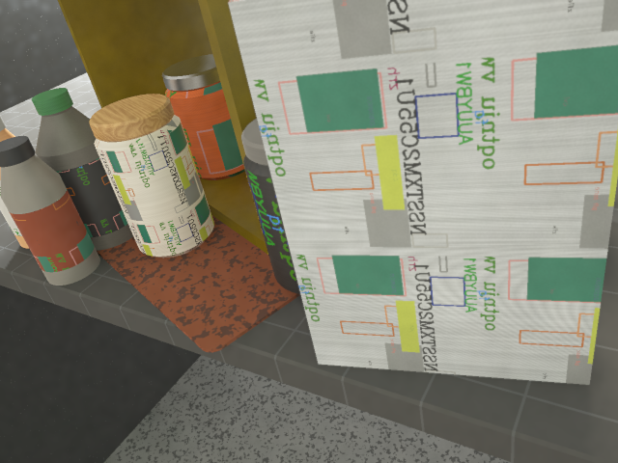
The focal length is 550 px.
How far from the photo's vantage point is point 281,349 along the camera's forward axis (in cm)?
37.2

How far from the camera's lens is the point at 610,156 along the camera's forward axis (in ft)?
0.754

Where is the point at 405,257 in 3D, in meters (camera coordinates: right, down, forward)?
(0.050, 0.013, 0.287)

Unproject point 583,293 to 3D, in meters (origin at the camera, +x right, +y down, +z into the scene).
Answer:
(0.135, 0.031, 0.271)

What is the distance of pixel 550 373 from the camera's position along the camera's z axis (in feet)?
1.007

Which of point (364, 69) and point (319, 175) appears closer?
point (364, 69)

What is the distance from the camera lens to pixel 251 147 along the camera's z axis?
35.2 cm

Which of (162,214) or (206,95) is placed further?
(206,95)

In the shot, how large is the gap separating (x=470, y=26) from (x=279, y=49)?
0.080m

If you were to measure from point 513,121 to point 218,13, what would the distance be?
208 mm

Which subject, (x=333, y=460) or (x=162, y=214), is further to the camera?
(x=333, y=460)

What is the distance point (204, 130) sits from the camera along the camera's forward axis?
537 mm

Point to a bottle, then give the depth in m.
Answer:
(43, 212), 0.452 m

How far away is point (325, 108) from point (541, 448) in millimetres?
204

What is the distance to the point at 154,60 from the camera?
71.3 centimetres

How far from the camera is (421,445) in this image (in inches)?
48.58

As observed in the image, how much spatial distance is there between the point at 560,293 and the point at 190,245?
31.0 centimetres

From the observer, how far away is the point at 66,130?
1.543 ft

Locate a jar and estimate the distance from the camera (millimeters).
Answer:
[153,174], 441 millimeters
